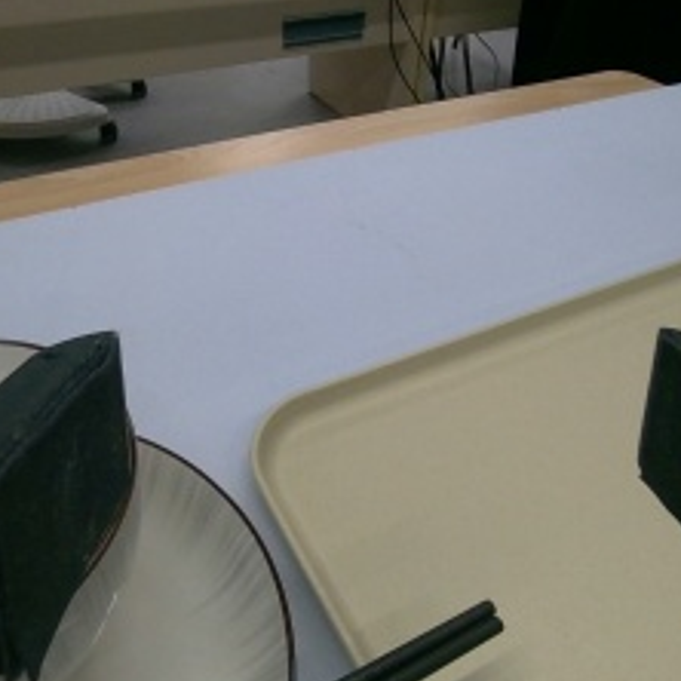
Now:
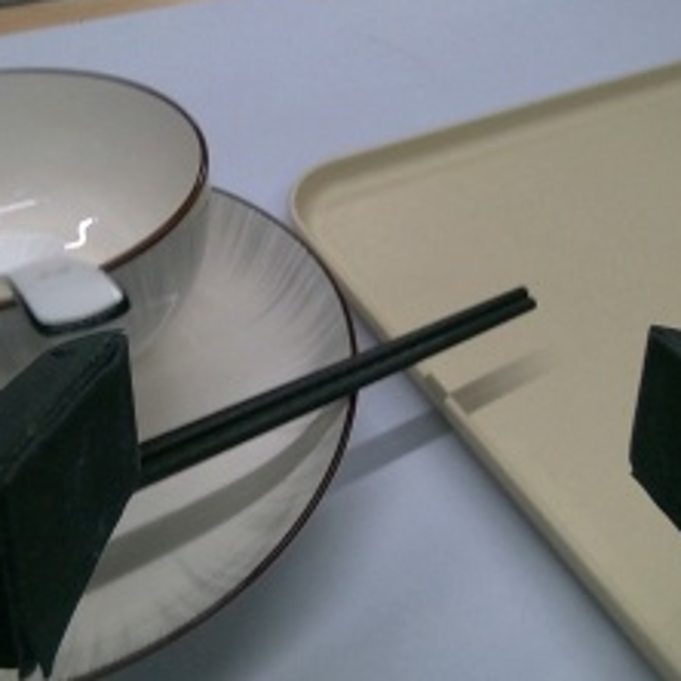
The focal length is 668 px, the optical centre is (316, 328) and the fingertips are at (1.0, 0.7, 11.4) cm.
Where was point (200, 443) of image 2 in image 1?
out of view
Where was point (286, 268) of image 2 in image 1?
[234, 552]
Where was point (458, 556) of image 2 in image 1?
out of view
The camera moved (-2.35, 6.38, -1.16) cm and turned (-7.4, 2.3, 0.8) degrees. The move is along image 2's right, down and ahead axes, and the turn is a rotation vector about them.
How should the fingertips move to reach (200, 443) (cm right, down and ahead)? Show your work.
In image 1: out of view, so can't triangulate
Depth ≈ 15.4 cm
Right of the camera = (x - centre x) * depth / focal length = (200 - 316) * 15.4 / 668 = -2.7 cm
Down from the camera = (y - centre y) * depth / focal length = (443 - 328) * 15.4 / 668 = 2.7 cm
Offset = (right, down, depth) - fingertips = (-2.7, 2.7, 15.4) - (1.0, 0.7, 11.4) = (-3.7, 2.0, 4.0) cm
If I closed now, would that point be between the fingertips? no
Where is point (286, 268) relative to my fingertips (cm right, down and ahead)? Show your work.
In image 1: (234, 552)
Lens distortion: small
Without the rotation = (234, 552) rotated by (7.4, -2.3, -0.8) degrees = (212, 462)
Disparity in y = 462 - 268 = 194 px
Pixels from centre = 462 - 328 = 134 px
Depth = (focal length * move down - pixels from centre * move ahead) / disparity = (668 * 6.38 - 134 * (-1.16)) / 194 = (4261.84 - (-155.44)) / 194 = 4417.28 / 194 = 22.8 cm
Right of the camera = (x - centre x) * depth / focal length = (286 - 316) * 22.8 / 668 = -1.0 cm
Down from the camera = (y - centre y) * depth / focal length = (268 - 328) * 22.8 / 668 = -2.0 cm
Offset = (right, down, depth) - fingertips = (-1.0, -2.0, 22.8) - (1.0, 0.7, 11.4) = (-2.0, -2.7, 11.4) cm
If I closed now, would that point be between the fingertips? no
